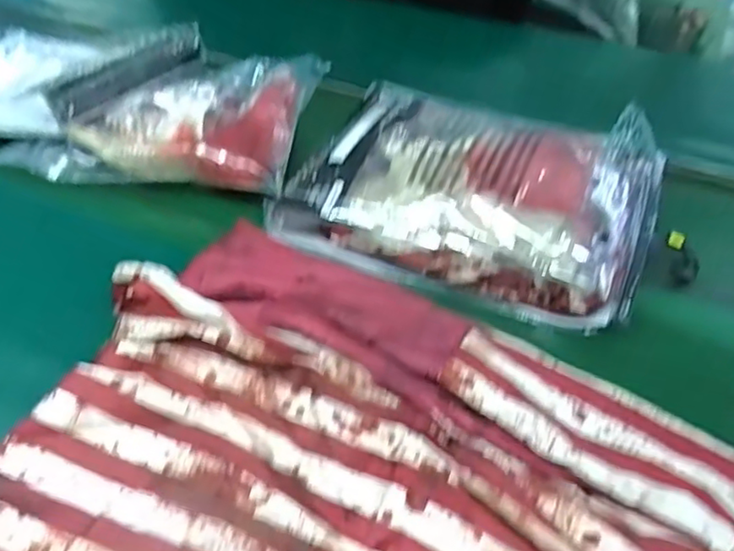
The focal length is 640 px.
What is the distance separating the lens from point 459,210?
68.3 centimetres

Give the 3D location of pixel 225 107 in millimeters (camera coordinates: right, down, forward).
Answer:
(-178, -211, 819)

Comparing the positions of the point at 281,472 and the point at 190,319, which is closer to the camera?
the point at 281,472

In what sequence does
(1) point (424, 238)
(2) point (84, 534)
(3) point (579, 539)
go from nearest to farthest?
1. (3) point (579, 539)
2. (2) point (84, 534)
3. (1) point (424, 238)

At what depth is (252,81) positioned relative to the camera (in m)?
0.914

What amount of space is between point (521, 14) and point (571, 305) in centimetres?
99.6

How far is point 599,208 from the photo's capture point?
0.662 m

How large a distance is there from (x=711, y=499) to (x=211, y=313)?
0.429 meters

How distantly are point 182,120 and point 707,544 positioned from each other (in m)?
0.722

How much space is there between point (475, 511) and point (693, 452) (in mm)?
188

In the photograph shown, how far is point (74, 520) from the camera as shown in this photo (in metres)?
0.497

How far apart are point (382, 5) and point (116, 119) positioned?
2.574ft

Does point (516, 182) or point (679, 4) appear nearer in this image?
point (516, 182)

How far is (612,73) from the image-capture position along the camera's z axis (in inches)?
56.62

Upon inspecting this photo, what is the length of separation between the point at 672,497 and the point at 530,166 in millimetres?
376

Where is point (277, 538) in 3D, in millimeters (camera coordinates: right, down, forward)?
(-67, 198, 477)

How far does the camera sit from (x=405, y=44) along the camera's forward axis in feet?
4.682

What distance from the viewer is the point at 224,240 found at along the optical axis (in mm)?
709

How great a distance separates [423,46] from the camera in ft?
4.673

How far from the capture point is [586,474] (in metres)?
0.474

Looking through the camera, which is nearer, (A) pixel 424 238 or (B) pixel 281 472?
(B) pixel 281 472

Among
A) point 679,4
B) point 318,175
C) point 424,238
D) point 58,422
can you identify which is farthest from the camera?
point 679,4

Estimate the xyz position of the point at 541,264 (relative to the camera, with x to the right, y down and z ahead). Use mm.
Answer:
(177, -11, 639)
